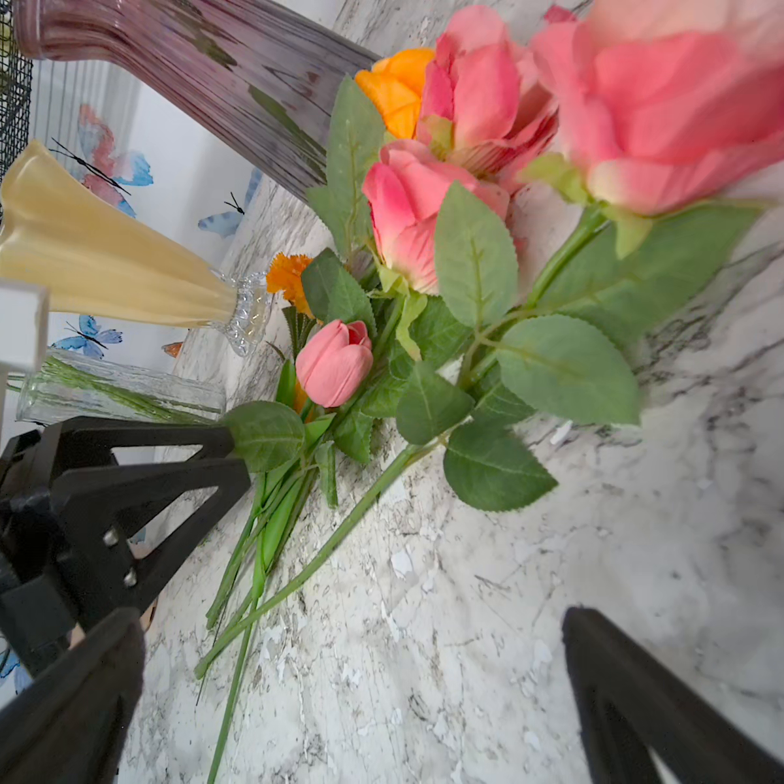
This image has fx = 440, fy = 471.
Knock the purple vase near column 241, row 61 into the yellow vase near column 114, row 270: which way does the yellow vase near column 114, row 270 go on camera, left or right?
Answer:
left
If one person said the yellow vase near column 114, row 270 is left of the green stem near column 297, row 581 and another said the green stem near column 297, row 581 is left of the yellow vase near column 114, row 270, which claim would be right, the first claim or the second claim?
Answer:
the first claim
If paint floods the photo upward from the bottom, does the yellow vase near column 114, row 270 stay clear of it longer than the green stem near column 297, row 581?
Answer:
yes
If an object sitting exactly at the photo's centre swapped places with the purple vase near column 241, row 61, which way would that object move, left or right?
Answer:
left
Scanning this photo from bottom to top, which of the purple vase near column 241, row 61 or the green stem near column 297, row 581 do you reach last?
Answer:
the purple vase
